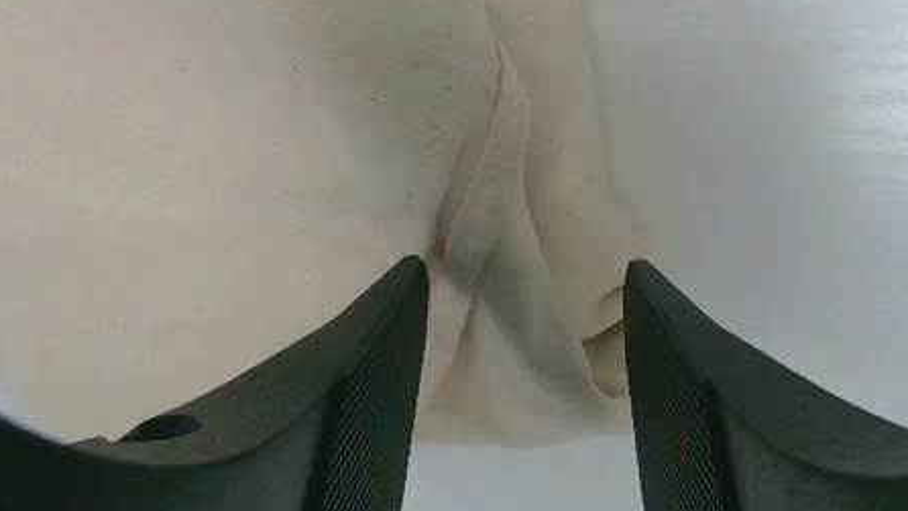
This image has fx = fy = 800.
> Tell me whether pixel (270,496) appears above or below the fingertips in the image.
Below.
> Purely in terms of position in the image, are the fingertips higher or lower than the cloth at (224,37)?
Lower.
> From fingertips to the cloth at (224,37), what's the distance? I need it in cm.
11.2cm.
